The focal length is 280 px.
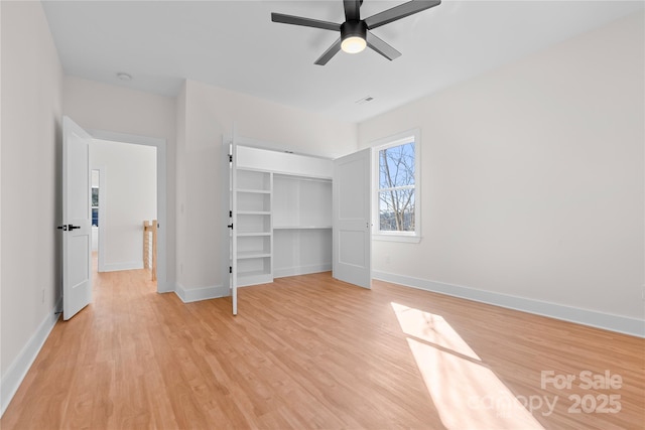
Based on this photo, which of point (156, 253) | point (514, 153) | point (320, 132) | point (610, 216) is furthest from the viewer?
point (320, 132)

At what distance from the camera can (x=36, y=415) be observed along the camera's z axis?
148cm

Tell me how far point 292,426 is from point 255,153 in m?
3.98

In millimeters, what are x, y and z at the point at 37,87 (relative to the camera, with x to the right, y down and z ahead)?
(-2354, -1058, 2350)

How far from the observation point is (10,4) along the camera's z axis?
1.78 meters

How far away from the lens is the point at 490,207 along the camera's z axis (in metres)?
3.52

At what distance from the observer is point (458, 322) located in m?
2.81

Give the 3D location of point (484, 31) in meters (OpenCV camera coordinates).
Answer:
(1.57, -1.79, 2.77)

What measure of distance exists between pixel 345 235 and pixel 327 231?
100 centimetres

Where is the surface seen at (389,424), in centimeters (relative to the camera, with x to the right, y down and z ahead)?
(33, 104, 140)

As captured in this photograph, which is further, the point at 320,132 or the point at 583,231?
the point at 320,132

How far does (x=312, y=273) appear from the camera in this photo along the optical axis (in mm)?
5441

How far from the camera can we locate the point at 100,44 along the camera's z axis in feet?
9.66

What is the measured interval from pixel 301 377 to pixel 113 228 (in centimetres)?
583

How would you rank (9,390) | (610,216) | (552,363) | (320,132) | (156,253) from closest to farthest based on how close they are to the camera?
1. (9,390)
2. (552,363)
3. (610,216)
4. (156,253)
5. (320,132)

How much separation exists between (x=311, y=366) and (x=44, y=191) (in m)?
2.82

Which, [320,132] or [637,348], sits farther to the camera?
[320,132]

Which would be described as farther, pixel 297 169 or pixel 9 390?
pixel 297 169

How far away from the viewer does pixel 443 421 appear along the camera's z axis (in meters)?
1.42

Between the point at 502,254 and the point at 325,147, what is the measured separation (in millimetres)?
3210

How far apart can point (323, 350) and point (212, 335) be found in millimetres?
1026

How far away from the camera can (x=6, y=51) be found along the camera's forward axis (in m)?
1.72

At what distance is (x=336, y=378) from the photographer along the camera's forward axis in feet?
5.97
